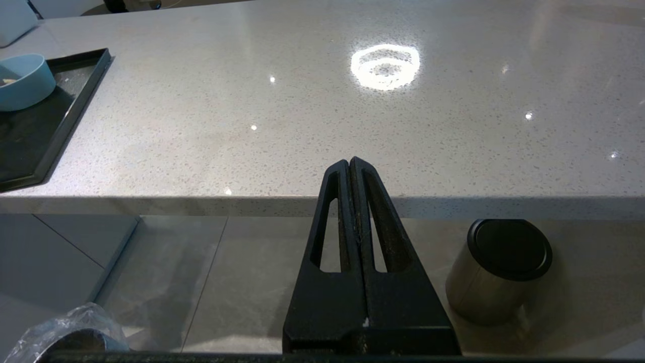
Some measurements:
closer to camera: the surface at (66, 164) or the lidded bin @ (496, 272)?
surface at (66, 164)

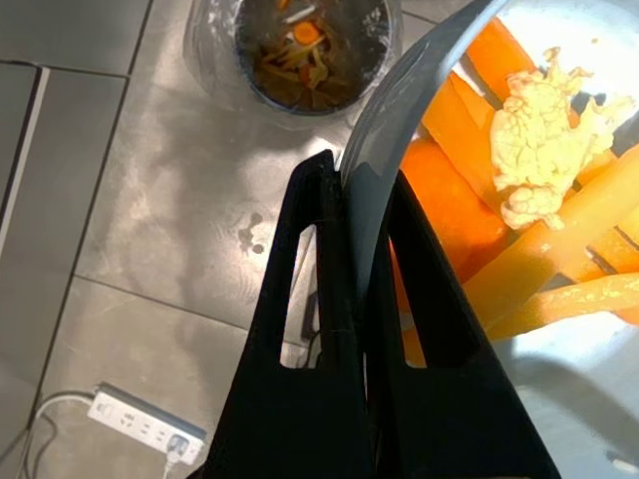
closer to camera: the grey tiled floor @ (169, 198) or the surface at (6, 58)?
surface at (6, 58)

